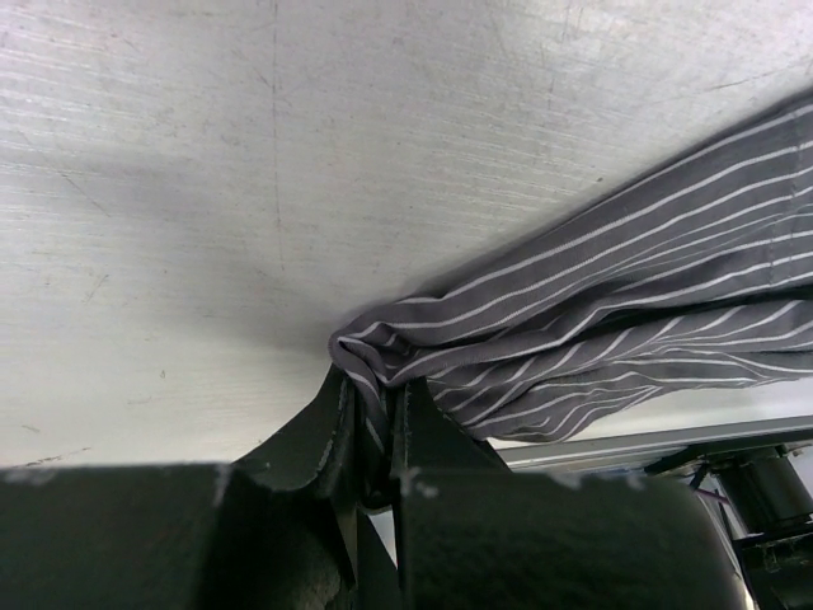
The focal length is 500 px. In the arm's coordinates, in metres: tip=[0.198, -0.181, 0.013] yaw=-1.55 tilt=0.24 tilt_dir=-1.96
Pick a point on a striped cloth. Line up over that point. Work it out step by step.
Striped cloth: pixel (676, 286)
Going straight down, the gripper lands at: (384, 354)
Error right in the picture ≈ 0.080 m
Error up in the picture ≈ 0.026 m
Picture right, in the arm's axes = (cos(yaw), sin(yaw)) = (cos(-1.55), sin(-1.55)) = (0.021, -1.000)
Picture up, in the arm's axes = (-sin(yaw), cos(yaw)) = (1.000, 0.021)
Move = error right * picture right + error up * picture up = 0.080 * (0.021, -1.000) + 0.026 * (1.000, 0.021) = (0.028, -0.079) m
New position = tip + move = (0.198, -0.181) + (0.028, -0.079) = (0.226, -0.260) m
Length of the move = sqrt(0.028^2 + (-0.079)^2) = 0.084 m
Lined up before moving (within 0.02 m)? 0.084 >= 0.02, so no
